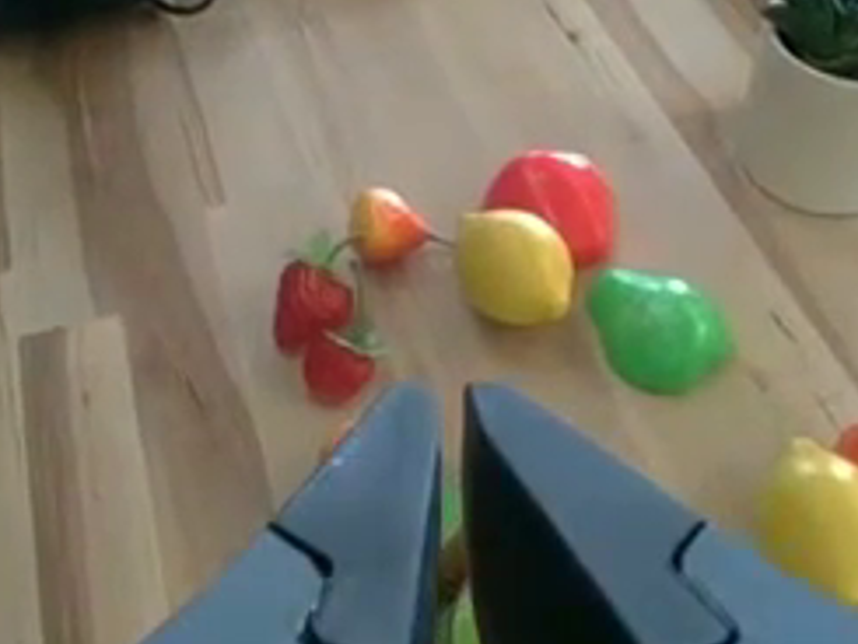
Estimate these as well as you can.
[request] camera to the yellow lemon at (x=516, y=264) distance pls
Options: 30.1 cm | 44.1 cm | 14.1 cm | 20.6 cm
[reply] 44.1 cm
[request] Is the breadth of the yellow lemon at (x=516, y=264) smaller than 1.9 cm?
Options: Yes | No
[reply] No
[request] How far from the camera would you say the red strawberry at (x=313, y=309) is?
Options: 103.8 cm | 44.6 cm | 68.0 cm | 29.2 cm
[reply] 44.6 cm
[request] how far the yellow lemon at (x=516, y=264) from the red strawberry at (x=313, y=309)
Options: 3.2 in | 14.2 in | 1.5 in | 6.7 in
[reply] 3.2 in
